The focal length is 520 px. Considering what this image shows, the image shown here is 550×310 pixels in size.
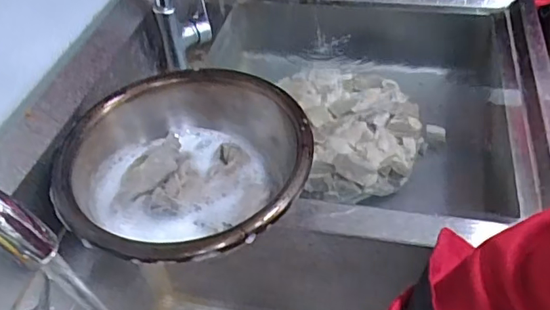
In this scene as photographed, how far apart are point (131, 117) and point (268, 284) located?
31.9 centimetres

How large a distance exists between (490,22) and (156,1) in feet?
2.116

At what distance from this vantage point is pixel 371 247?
0.674 m

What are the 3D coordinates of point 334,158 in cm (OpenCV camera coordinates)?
(9.8, 0.6, 85.2)

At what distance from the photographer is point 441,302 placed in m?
0.337

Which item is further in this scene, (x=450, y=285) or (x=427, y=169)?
(x=427, y=169)

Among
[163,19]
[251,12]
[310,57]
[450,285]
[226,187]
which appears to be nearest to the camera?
[450,285]

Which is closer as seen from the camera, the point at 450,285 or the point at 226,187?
the point at 450,285

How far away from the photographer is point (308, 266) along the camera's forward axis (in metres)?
0.738

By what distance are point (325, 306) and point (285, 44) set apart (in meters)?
0.533

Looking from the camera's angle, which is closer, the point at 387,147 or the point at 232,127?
the point at 232,127

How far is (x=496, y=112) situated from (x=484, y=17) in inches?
10.43

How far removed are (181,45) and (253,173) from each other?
307 millimetres

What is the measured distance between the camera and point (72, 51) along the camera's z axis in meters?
0.709

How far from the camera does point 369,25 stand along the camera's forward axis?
3.617ft

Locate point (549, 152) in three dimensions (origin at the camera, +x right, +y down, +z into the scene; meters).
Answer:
(0.394, -0.003, 0.744)

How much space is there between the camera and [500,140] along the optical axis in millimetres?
1274

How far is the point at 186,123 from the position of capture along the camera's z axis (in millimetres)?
764

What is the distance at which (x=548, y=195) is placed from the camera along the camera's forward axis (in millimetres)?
707

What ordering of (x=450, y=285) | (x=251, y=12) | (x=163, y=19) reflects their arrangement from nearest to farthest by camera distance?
(x=450, y=285)
(x=163, y=19)
(x=251, y=12)

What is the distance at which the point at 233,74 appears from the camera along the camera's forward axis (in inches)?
28.69

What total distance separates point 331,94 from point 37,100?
508 mm

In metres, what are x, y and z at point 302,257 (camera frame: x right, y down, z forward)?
(0.038, 0.143, 0.722)
